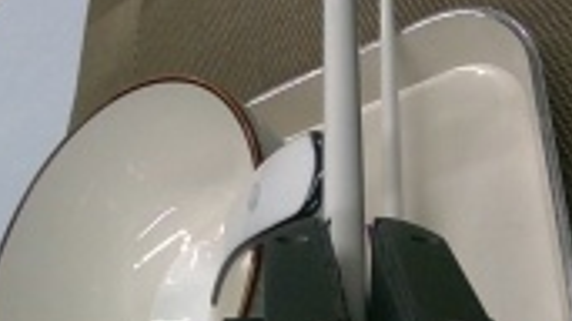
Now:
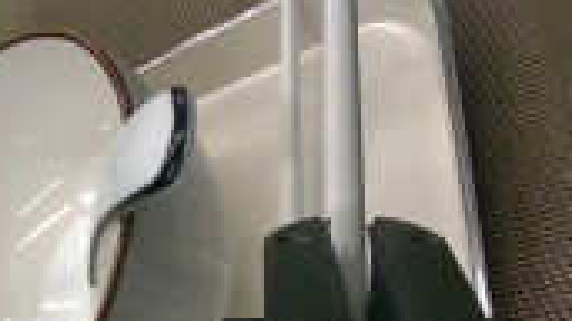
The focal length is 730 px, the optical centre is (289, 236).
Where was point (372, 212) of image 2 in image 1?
[467, 241]
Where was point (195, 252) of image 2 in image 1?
hidden
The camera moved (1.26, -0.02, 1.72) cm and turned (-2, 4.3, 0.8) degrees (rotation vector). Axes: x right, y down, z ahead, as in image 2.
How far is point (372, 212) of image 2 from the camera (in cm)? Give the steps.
In image 1: (467, 241)
Lens distortion: small
With the camera's turn undone = (467, 241) rotated by (2, -4.3, -0.8) degrees = (410, 214)
Shift in x = 410 - 372 = 38 px
Pixels from centre = 410 - 289 = 121 px
Depth = (focal length · move right - pixels from centre · move ahead) / shift = (730 · 1.26 - 121 · 1.72) / 38 = (919.8 - 208.12) / 38 = 711.68 / 38 = 18.7 cm
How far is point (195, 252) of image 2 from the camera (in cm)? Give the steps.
In image 1: hidden, so can't triangulate
Depth by eye ≈ 15.5 cm
